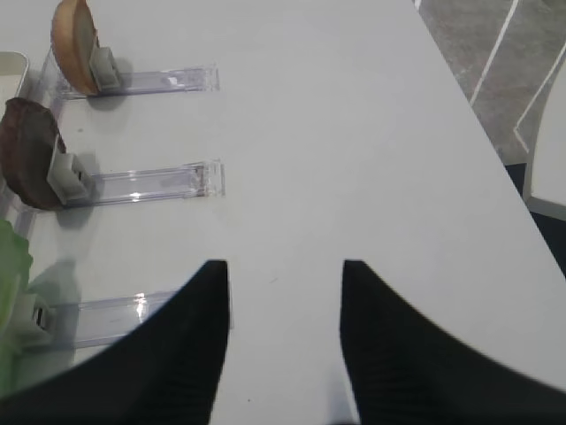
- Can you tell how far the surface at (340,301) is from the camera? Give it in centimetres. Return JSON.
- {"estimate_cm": 33.7}
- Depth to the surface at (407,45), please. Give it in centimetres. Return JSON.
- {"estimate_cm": 53.2}
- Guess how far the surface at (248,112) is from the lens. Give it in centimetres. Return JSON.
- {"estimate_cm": 46.2}
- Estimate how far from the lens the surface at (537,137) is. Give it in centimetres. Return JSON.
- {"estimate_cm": 52.0}
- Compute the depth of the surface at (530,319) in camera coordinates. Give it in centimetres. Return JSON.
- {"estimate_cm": 33.0}
